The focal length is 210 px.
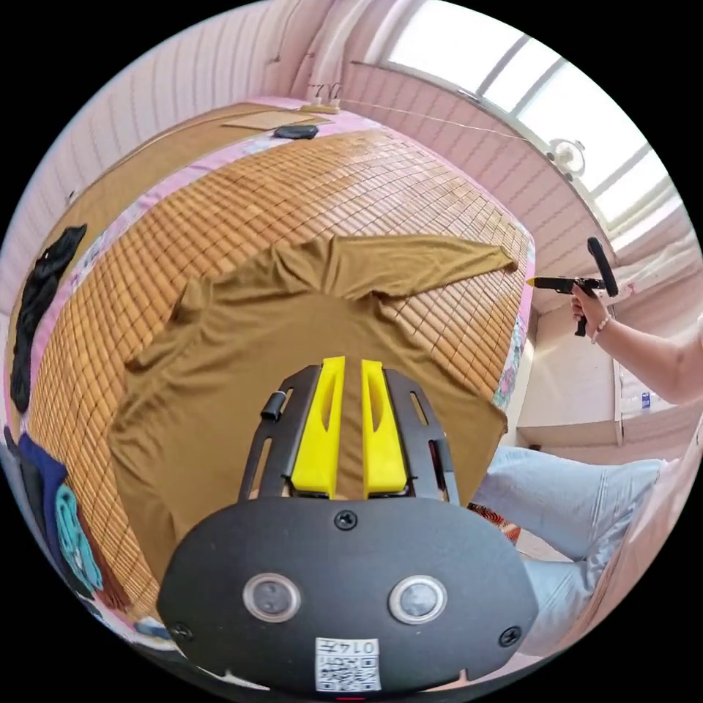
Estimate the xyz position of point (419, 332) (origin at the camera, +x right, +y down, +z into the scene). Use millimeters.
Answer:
(110, -47, 338)

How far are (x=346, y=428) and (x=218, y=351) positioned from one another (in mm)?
208

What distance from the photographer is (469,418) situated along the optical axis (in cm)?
32.4

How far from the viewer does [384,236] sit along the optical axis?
38.1 centimetres

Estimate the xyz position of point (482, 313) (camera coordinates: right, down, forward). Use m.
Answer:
(0.287, -0.104, 0.402)

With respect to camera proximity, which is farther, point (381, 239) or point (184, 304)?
point (381, 239)

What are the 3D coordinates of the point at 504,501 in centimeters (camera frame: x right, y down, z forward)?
(33.5, 31.4, 31.8)

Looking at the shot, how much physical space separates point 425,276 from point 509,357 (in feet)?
0.909

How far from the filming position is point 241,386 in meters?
0.251

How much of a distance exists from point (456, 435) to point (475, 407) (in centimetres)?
6.7

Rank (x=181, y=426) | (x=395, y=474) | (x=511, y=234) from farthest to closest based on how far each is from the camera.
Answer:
1. (x=511, y=234)
2. (x=181, y=426)
3. (x=395, y=474)

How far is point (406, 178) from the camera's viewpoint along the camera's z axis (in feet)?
1.586

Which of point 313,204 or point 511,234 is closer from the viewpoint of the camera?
point 313,204

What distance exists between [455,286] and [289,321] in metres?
0.343

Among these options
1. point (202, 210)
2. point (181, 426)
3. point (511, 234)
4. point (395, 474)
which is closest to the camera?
point (395, 474)

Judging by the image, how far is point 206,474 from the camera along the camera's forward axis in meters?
0.207

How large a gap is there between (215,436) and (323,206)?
0.467 meters

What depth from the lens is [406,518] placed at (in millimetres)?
45

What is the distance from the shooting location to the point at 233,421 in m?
0.237

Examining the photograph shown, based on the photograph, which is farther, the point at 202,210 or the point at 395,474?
the point at 202,210

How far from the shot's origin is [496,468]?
0.396m

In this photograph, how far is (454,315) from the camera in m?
0.373

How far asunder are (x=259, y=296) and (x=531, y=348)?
192.5cm
